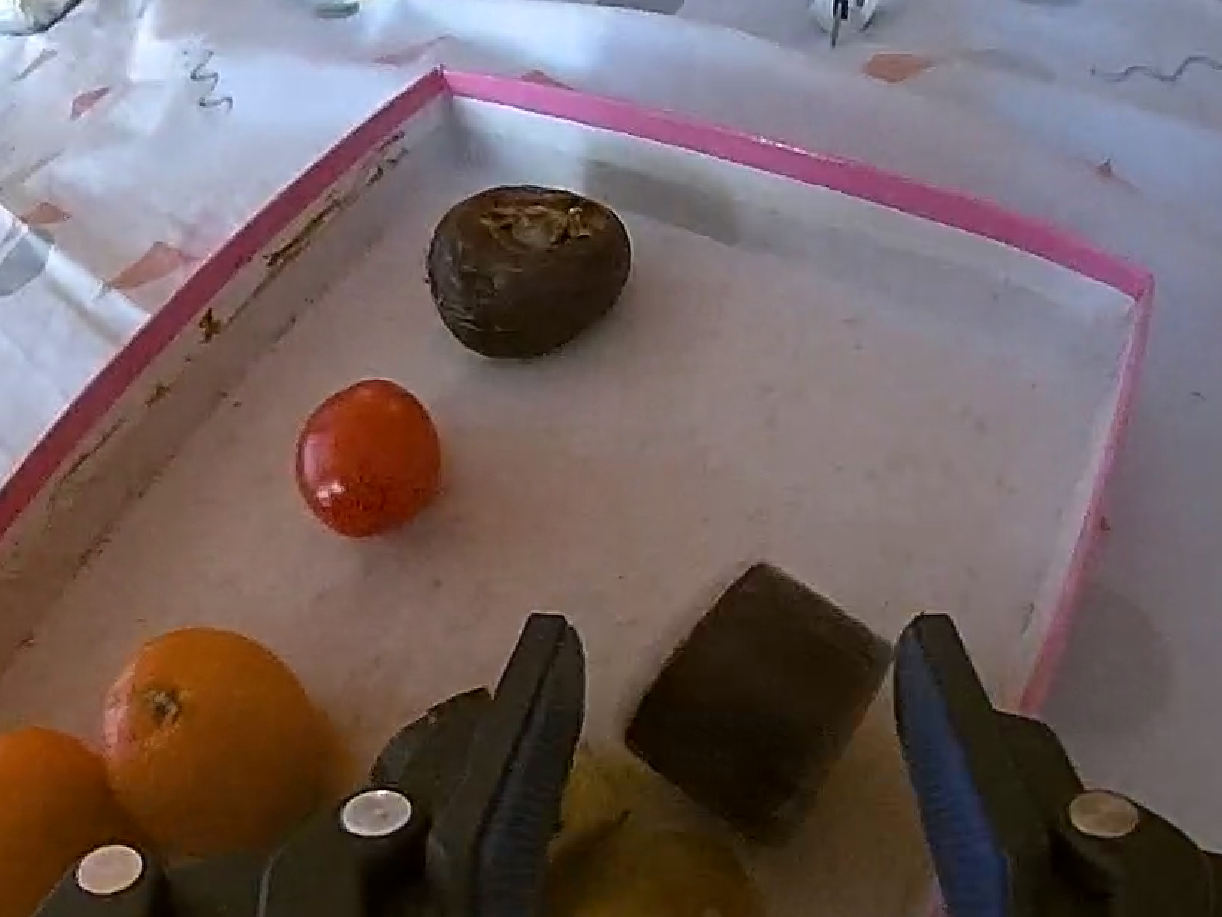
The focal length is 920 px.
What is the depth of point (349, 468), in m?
0.16
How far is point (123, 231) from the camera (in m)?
0.25
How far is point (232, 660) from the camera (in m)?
0.12
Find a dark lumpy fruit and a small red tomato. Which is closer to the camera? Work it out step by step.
Dark lumpy fruit: at (519, 262), depth ≈ 18.5 cm
Small red tomato: at (370, 452), depth ≈ 15.7 cm
Depths: 15.7 < 18.5
Closer: small red tomato
